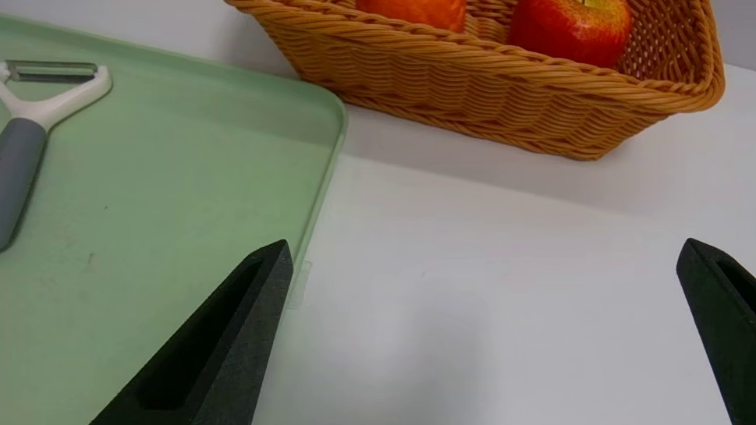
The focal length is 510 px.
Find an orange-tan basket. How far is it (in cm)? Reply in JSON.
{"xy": [461, 82], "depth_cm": 29.9}
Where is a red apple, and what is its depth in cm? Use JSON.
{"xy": [569, 26], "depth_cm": 30.9}
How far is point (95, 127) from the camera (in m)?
0.305
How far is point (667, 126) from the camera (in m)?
0.395
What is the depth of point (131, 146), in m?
0.303
